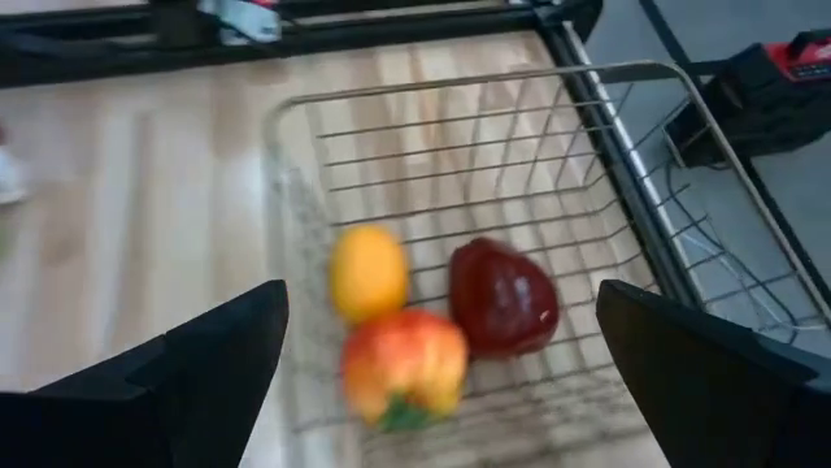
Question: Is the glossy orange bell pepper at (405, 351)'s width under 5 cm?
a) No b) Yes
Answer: a) No

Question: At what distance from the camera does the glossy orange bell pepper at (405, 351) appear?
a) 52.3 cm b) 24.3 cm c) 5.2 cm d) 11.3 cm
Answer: b) 24.3 cm

